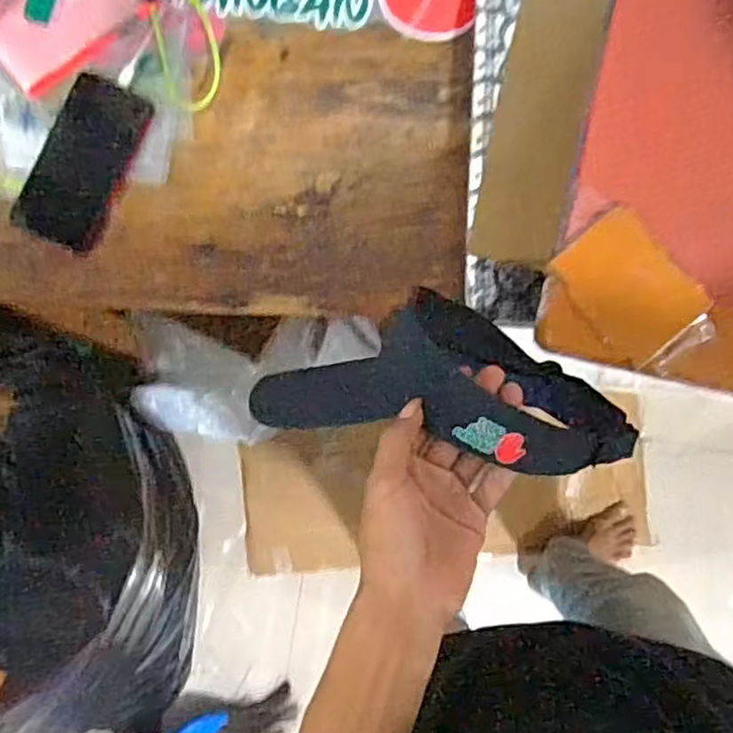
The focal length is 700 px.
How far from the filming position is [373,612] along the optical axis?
368 millimetres

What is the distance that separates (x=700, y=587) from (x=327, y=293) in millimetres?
1057

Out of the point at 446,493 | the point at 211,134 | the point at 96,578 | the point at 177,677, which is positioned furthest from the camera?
the point at 177,677

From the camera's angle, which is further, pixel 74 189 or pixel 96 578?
pixel 96 578

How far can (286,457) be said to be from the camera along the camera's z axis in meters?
1.305

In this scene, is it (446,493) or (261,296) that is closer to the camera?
(446,493)

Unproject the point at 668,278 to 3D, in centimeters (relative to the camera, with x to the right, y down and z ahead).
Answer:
(18.7, -5.2, 44.0)

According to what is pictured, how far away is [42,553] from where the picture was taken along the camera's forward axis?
68.6cm

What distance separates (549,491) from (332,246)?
846 mm

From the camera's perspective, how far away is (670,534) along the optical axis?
51.02 inches

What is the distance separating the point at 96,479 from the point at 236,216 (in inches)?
13.17

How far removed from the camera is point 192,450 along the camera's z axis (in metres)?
1.297

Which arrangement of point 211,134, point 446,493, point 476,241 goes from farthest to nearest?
1. point 211,134
2. point 476,241
3. point 446,493

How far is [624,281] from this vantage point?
440 mm

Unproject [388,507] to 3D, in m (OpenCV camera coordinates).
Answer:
(0.012, 0.080, 0.382)

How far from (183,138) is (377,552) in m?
0.447

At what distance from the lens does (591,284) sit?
17.36 inches

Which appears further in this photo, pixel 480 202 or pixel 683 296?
pixel 480 202

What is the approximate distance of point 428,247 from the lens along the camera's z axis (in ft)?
2.151

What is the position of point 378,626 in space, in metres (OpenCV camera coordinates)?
(0.006, 0.141, 0.366)

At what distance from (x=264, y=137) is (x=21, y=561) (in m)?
0.464

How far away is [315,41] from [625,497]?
1002 mm

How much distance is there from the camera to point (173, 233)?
2.100ft
